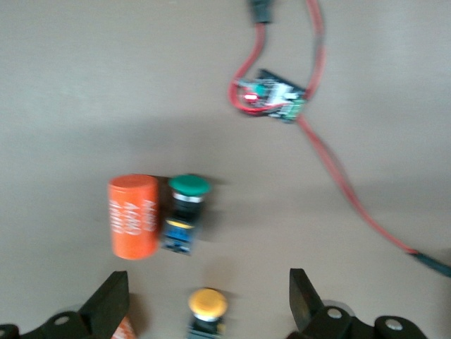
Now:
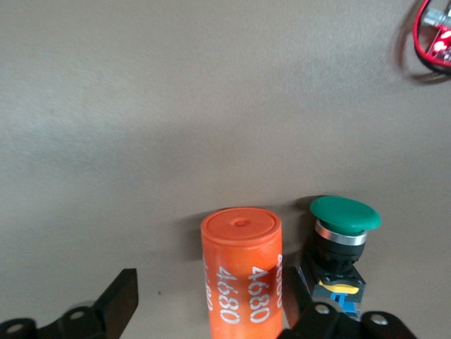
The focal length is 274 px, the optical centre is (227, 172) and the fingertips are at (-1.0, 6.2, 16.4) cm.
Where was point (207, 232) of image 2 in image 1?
[112, 183]
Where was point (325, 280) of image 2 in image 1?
[171, 219]
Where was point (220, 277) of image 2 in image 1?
[114, 206]
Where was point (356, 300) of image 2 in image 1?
[189, 234]
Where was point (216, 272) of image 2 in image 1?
[112, 203]
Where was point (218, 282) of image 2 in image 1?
[113, 209]
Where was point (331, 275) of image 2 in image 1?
[176, 217]
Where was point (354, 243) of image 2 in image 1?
[189, 200]
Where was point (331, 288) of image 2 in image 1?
[171, 222]
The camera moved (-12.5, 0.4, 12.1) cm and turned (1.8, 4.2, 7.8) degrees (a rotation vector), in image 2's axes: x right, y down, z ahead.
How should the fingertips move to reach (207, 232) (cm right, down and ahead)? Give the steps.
Match in image 1: (112, 183)
Lens distortion: small
With the camera's turn undone = (112, 183) rotated by (-1.8, -4.2, -7.8) degrees = (91, 210)
Shift in x = 91 − 207 = -116 px
Pixels from centre = 91 − 227 = -136 px
Depth = (focal length × move right − pixels from centre × move ahead) / shift = (274 × (-12.5) − (-136) × 12.1) / (-116) = (-3425 − (-1645.6)) / (-116) = -1779.4 / (-116) = 15.3 cm
Right of the camera = (x − centre x) × depth / focal length = (207 − 227) × 15.3 / 274 = -1.1 cm
Down from the camera = (y − centre y) × depth / focal length = (232 − 172) × 15.3 / 274 = 3.4 cm
From the fingertips = (right, down, depth) − fingertips = (-1.1, 3.4, 15.3) − (-1.0, 6.2, 16.4) = (-0.1, -2.8, -1.1) cm
Between the fingers? no
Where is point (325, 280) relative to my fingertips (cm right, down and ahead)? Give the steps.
Match in image 1: (171, 219)
Lens distortion: small
With the camera's turn undone = (171, 219) rotated by (-1.8, -4.2, -7.8) degrees = (157, 238)
Shift in x = 157 − 325 = -168 px
Pixels from centre = 157 − 227 = -70 px
Depth = (focal length × move right − pixels from centre × move ahead) / shift = (274 × (-12.5) − (-70) × 12.1) / (-168) = (-3425 − (-847)) / (-168) = -2578 / (-168) = 15.3 cm
Right of the camera = (x − centre x) × depth / focal length = (325 − 227) × 15.3 / 274 = 5.5 cm
Down from the camera = (y − centre y) × depth / focal length = (280 − 172) × 15.3 / 274 = 6.0 cm
From the fingertips = (right, down, depth) − fingertips = (5.5, 6.0, 15.3) − (-1.0, 6.2, 16.4) = (6.5, -0.2, -1.1) cm
Between the fingers? no
